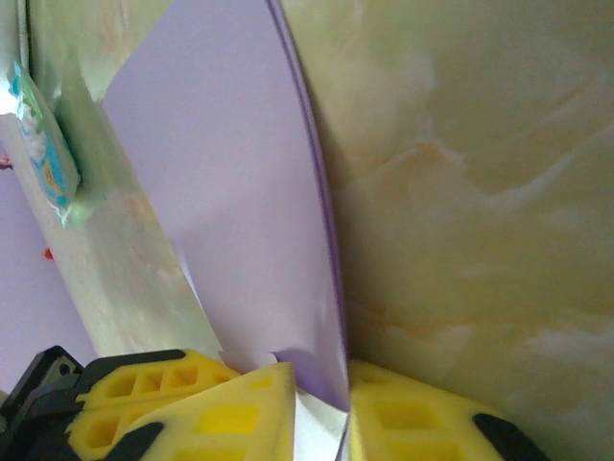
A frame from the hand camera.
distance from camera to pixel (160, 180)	14 centimeters
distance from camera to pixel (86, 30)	15 centimeters
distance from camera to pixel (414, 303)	7 centimeters
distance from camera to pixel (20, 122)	23 centimeters
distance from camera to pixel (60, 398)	14 centimeters
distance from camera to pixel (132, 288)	25 centimeters
